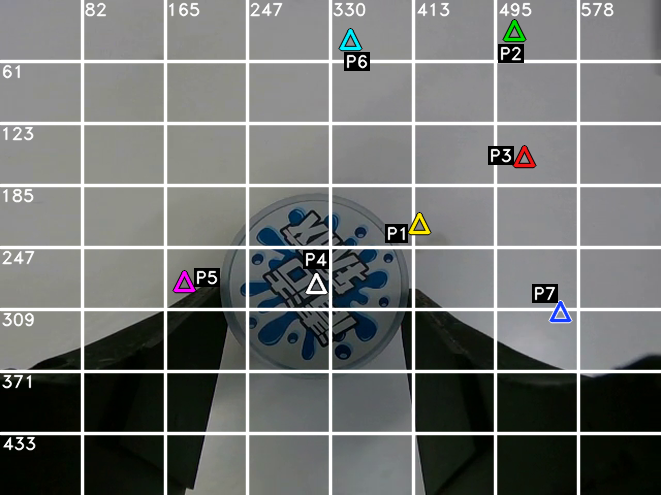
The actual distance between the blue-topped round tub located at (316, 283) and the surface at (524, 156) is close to 0.176 metres.
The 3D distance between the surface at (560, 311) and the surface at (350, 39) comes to 0.200 metres.
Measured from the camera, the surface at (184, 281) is 0.200 metres away.
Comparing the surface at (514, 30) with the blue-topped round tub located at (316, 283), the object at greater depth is the surface at (514, 30).
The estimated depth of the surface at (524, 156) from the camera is 0.244 metres.
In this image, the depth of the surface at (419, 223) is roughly 0.226 metres.
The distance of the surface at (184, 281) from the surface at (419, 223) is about 0.128 metres.
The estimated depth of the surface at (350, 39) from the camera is 0.236 metres.
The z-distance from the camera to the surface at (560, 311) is 0.233 metres.
